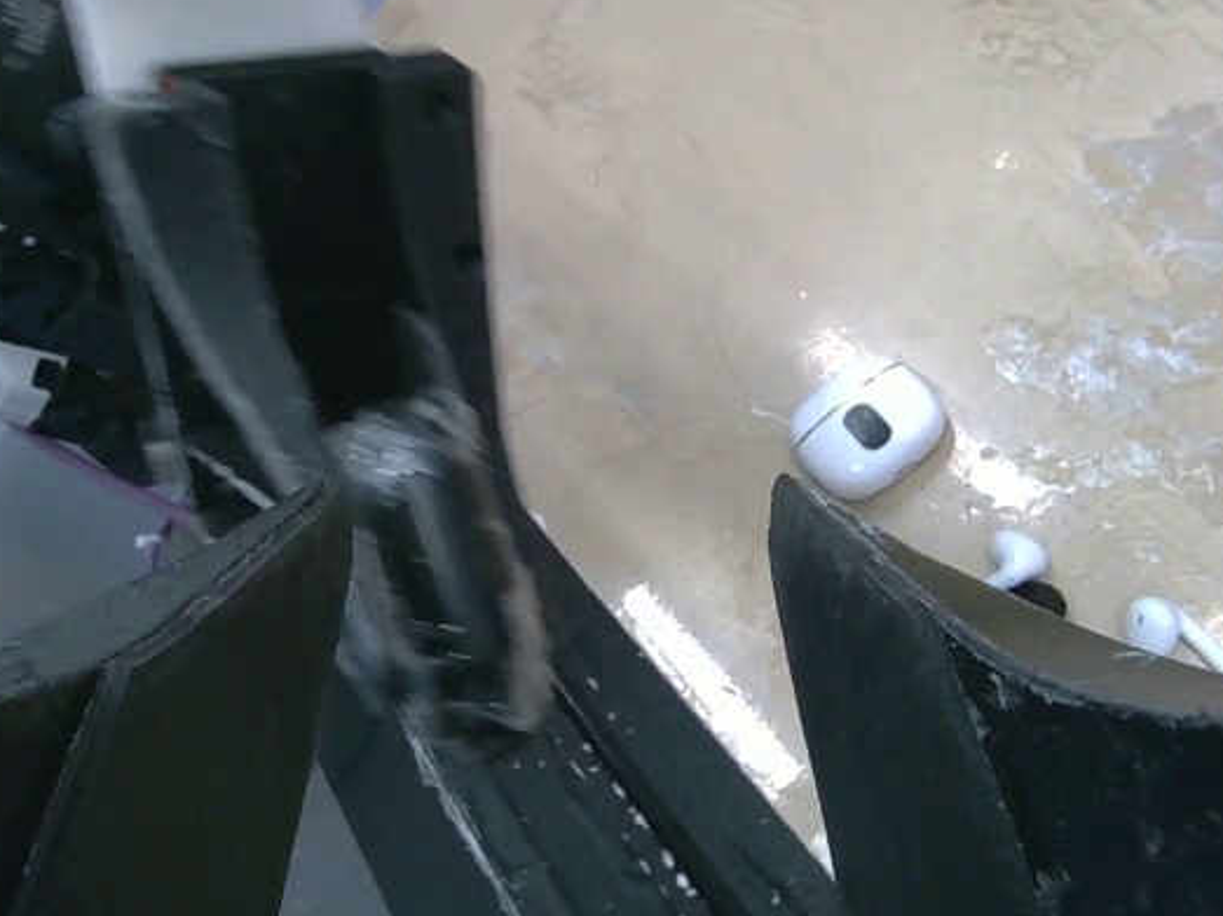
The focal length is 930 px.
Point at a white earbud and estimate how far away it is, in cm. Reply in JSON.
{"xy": [1158, 621], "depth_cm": 27.9}
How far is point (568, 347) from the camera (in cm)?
45.3
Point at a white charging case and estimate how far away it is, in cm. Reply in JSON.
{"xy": [877, 420], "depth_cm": 33.5}
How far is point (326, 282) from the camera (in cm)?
20.2
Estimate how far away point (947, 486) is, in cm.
33.7
